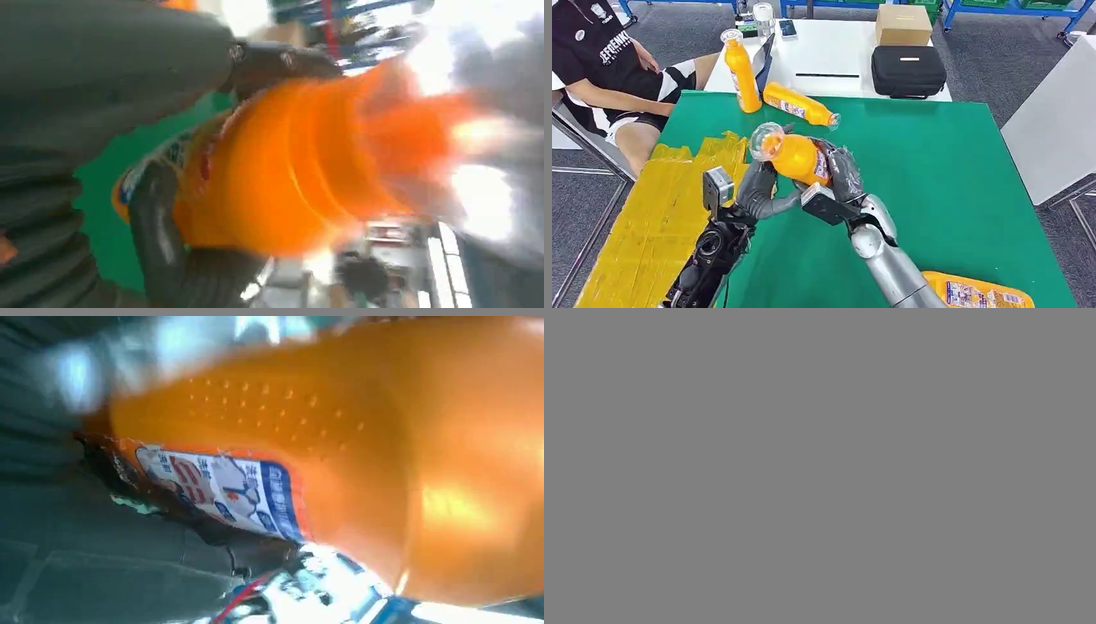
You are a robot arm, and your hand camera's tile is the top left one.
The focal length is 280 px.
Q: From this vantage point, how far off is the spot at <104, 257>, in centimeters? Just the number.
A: 37.4
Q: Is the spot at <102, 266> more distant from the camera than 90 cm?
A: Nope.
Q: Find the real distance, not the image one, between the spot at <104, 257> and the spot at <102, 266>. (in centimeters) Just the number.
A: 1.1
